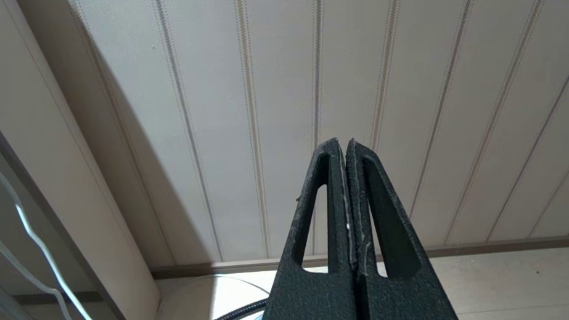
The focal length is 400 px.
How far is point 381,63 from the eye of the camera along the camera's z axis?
765mm

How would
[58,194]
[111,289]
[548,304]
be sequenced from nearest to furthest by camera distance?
[58,194] < [111,289] < [548,304]

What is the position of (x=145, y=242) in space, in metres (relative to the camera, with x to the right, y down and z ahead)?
(-0.390, 0.231, 1.138)

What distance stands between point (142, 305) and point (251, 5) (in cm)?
80.5

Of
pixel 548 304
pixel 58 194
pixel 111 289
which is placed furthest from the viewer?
pixel 548 304

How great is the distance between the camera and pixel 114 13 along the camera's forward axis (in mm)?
694

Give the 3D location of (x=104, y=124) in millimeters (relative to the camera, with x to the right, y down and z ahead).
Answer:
(-376, -73, 855)

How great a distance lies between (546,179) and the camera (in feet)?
3.267

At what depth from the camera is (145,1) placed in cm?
68.1

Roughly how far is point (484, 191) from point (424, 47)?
496 mm

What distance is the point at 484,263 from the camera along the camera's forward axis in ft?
3.884

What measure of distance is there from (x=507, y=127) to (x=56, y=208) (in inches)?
36.34

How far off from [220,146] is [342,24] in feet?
1.253

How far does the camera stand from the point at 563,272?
1148 mm

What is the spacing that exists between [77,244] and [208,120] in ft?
1.123

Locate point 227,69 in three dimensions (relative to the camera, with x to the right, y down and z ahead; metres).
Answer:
(-0.107, -0.173, 0.774)

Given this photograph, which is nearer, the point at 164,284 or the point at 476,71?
the point at 476,71

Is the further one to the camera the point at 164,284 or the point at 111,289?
the point at 164,284

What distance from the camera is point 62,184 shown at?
716 mm

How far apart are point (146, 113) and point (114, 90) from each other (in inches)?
2.98

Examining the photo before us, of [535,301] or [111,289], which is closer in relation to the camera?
[111,289]

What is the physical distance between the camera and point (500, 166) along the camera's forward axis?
0.964 metres

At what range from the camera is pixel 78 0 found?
677 mm
